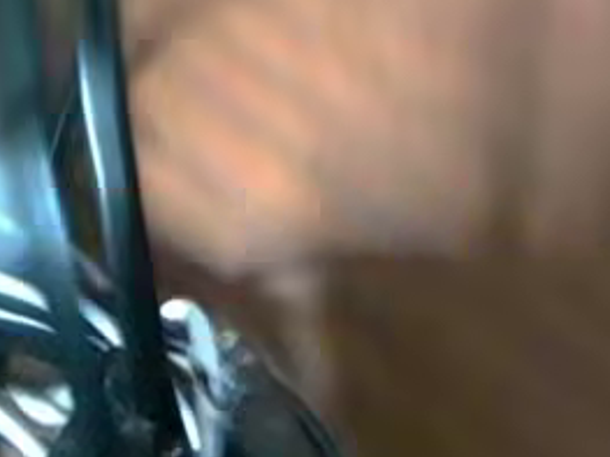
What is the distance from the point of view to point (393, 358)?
0.13 meters

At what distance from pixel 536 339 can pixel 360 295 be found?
28mm

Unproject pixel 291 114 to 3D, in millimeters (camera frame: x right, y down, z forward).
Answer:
(-3, -21, 141)

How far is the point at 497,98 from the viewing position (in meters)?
0.13

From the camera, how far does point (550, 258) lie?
0.13m

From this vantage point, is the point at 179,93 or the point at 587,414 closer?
the point at 587,414

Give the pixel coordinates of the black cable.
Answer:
(38,91)

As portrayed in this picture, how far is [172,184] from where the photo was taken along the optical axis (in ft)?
0.47

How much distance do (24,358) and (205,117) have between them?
0.06 m

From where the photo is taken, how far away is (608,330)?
0.13 m

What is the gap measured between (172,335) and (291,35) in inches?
2.38

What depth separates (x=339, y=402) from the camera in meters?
0.13

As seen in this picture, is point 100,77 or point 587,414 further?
point 100,77

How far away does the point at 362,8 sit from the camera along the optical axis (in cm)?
14.1

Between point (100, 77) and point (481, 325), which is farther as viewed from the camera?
point (100, 77)

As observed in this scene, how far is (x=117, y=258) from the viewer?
143 millimetres

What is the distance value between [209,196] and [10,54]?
0.06m

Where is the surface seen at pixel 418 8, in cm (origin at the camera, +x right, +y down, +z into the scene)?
(2.0, -4.0, 13.9)
